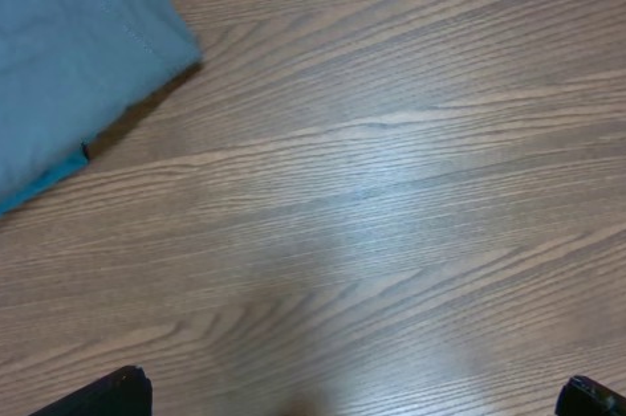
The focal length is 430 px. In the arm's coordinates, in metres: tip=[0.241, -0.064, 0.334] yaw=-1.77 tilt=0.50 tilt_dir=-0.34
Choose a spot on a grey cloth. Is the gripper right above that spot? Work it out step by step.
Grey cloth: pixel (44, 64)
Where the gripper would land: (329, 283)
Offset right in the picture ≈ -0.239 m
Offset up in the picture ≈ 0.184 m
Picture right, in the arm's axes = (cos(yaw), sin(yaw)) = (cos(-1.77), sin(-1.77)) = (-0.198, -0.980)
Picture up, in the arm's axes = (-sin(yaw), cos(yaw)) = (0.980, -0.198)
Move = offset right * picture right + offset up * picture up = -0.239 * (-0.198, -0.980) + 0.184 * (0.980, -0.198) = (0.228, 0.198) m
Target = tip + move = (0.241, -0.064) + (0.228, 0.198) = (0.469, 0.134) m
Length of the move = sqrt(0.228^2 + 0.198^2) = 0.302 m
Lined up (within 0.02 m)? 0.302 >= 0.02, so no
